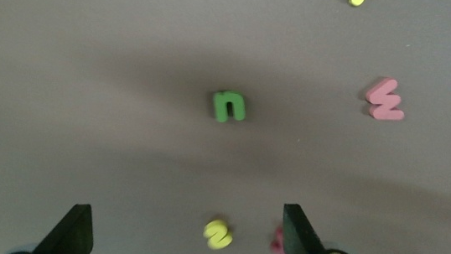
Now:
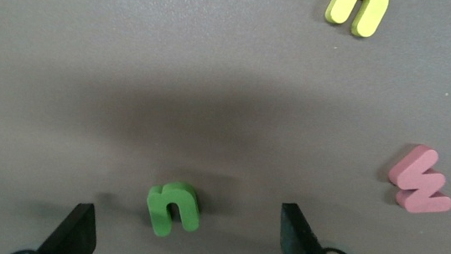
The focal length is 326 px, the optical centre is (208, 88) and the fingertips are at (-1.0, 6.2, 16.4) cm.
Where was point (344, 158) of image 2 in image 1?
[338, 83]
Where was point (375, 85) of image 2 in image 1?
[361, 37]
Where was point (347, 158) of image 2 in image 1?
[339, 83]
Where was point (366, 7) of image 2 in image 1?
out of view
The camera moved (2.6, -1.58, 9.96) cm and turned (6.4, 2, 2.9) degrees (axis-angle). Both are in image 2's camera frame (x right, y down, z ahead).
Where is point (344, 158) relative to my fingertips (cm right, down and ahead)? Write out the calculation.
In image 1: (338, 83)
Lens distortion: small
With the camera's turn undone = (338, 83) rotated by (-6.4, -2, -2.9) degrees = (326, 113)
Shift in y = 113 − 158 = -45 px
Pixels from centre = 113 − 88 = 25 px
Depth = (focal length × move down − pixels from centre × move ahead) ÷ shift = (326 × (-1.58) − 25 × 9.96) ÷ (-45) = (-515.08 − 249) ÷ (-45) = -764.08 ÷ (-45) = 17.0 cm
Right of the camera = (x − centre x) × depth ÷ focal length = (344 − 208) × 17.0 ÷ 326 = 7.1 cm
Down from the camera = (y − centre y) × depth ÷ focal length = (158 − 88) × 17.0 ÷ 326 = 3.7 cm
From the fingertips = (right, down, depth) − fingertips = (7.1, 3.7, 17.0) − (-1.0, 6.2, 16.4) = (8.1, -2.5, 0.6) cm
Between the fingers? no
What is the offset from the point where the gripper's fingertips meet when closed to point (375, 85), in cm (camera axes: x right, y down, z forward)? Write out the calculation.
In image 1: (361, 37)
Lens distortion: small
With the camera's turn undone = (361, 37) rotated by (-6.4, -2, -2.9) degrees = (344, 67)
Shift in x = 344 − 375 = -31 px
Pixels from centre = 344 − 208 = 136 px
Depth = (focal length × move right − pixels from centre × move ahead) ÷ shift = (326 × 2.6 − 136 × 9.96) ÷ (-31) = (847.6 − 1354.56) ÷ (-31) = -506.96 ÷ (-31) = 16.4 cm
Right of the camera = (x − centre x) × depth ÷ focal length = (375 − 208) × 16.4 ÷ 326 = 8.4 cm
Down from the camera = (y − centre y) × depth ÷ focal length = (85 − 88) × 16.4 ÷ 326 = -0.2 cm
From the fingertips = (right, down, depth) − fingertips = (8.4, -0.2, 16.4) − (-1.0, 6.2, 16.4) = (9.4, -6.4, 0.0) cm
Between the fingers? no
